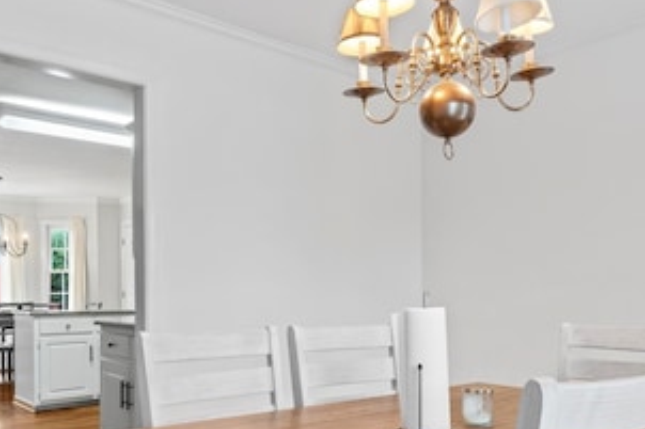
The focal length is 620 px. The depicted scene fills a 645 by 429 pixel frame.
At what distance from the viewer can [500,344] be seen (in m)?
3.66

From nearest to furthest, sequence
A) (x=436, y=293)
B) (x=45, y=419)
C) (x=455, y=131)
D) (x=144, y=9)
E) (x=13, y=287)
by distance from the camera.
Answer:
(x=455, y=131) < (x=144, y=9) < (x=436, y=293) < (x=45, y=419) < (x=13, y=287)

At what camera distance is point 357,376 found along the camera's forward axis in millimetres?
2096

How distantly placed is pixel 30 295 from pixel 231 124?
22.7 feet

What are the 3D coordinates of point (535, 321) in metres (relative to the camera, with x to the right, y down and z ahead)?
(1.23, 0.62, 3.51)

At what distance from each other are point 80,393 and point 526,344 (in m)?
4.12

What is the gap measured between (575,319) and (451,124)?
6.85 ft

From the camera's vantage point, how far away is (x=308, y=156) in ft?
12.1

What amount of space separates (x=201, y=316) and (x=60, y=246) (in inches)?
269

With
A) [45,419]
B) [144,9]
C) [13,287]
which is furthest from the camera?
[13,287]

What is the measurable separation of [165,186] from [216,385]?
4.80 ft

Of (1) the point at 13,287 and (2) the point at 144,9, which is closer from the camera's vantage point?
(2) the point at 144,9

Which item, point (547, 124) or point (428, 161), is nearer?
point (547, 124)

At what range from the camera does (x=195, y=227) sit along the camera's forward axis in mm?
3130

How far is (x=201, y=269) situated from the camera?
3.13m

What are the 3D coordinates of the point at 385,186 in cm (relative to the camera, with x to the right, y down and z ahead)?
(41, -16, 406)

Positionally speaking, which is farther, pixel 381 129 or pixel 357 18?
pixel 381 129

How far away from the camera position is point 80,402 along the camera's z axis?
568 cm

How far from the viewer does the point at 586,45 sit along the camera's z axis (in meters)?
3.47

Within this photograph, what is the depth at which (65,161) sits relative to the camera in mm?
6641

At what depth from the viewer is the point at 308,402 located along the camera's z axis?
1959 mm

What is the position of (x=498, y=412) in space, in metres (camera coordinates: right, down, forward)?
(0.51, 0.58, 1.74)

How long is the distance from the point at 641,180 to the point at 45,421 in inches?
186
